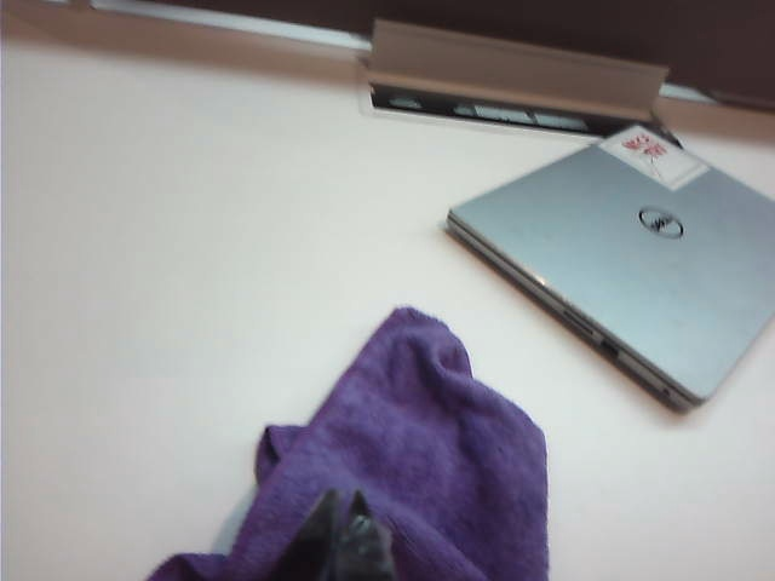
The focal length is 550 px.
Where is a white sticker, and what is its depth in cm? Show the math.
Pixel: (636, 145)
Edge pixels: (617, 134), (693, 180)
Size in pixels = √((693 - 617)² + (180 - 134)²) = 89 px
Real size ≈ 9.2 cm
Depth = focal length · real size / size in pixels = 550 · 9.2 / 89 = 56.9 cm
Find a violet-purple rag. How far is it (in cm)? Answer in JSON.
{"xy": [445, 459], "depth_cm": 29.4}
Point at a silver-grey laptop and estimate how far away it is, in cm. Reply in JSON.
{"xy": [631, 236], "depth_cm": 46.2}
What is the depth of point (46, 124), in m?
0.451
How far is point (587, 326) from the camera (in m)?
0.387
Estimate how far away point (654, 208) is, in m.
0.502
